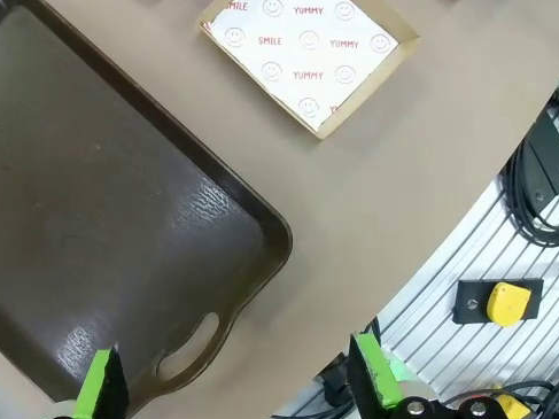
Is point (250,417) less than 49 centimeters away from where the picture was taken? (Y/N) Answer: Y
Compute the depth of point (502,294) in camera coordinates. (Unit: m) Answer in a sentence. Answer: Point (502,294) lies at roughly 0.514 meters from the camera.
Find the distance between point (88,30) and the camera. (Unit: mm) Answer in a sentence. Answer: The depth of point (88,30) is 336 millimeters.
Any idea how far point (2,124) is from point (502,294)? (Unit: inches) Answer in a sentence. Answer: Taking depth into account, point (2,124) and point (502,294) are 25.0 inches apart.
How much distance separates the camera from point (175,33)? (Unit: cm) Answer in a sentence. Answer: The camera is separated from point (175,33) by 34.3 centimeters.
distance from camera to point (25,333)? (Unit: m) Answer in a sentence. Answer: Point (25,333) is at a depth of 0.352 meters.
